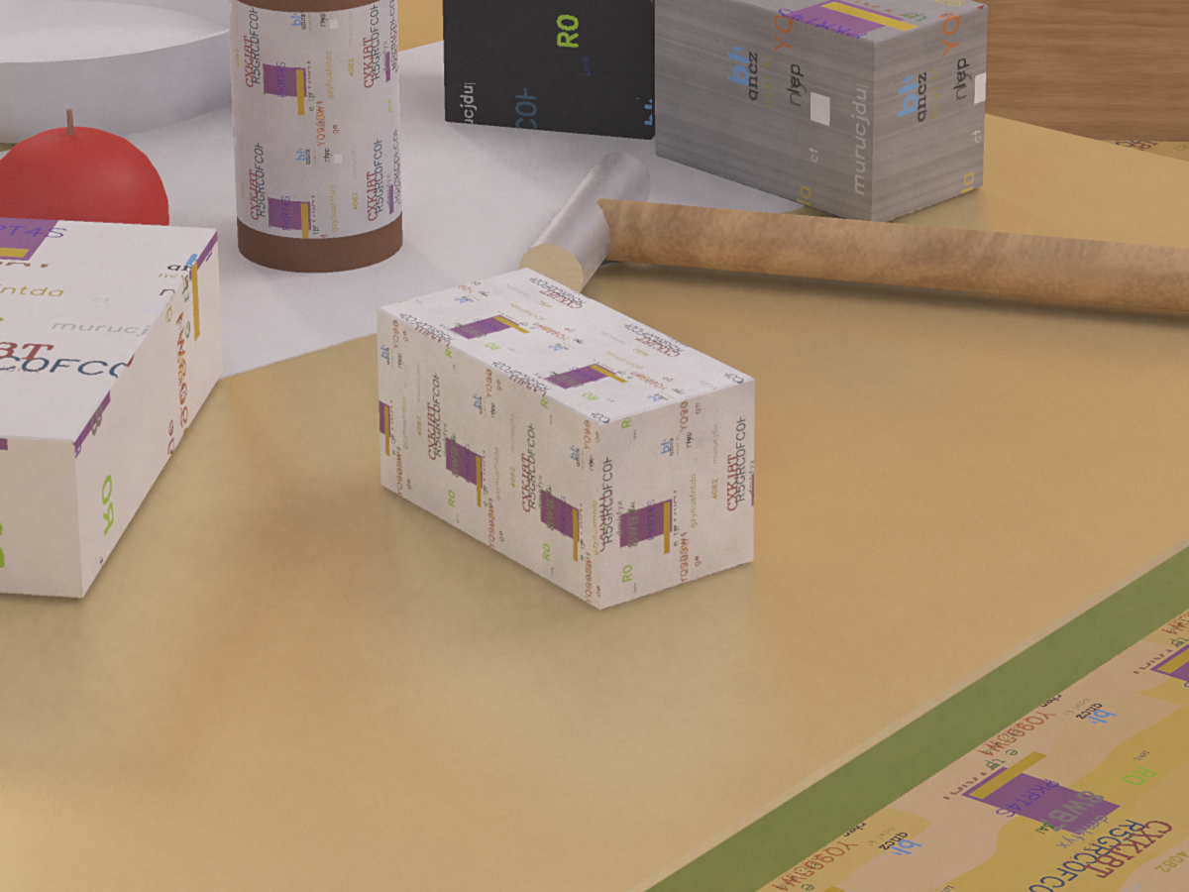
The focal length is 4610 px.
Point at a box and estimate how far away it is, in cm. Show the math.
Pixel: (826, 98)
Opposite edges: (655, 111), (984, 111)
Span in the image = 984 - 655 = 329 px
True span ≈ 14.5 cm
Distance = focal length · true span / span in the image = 4610 · 14.5 / 329 = 203.2 cm
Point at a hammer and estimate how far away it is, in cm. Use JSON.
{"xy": [841, 248], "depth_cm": 183.7}
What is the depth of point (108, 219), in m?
1.799
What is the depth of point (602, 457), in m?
1.551
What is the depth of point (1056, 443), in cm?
170.3
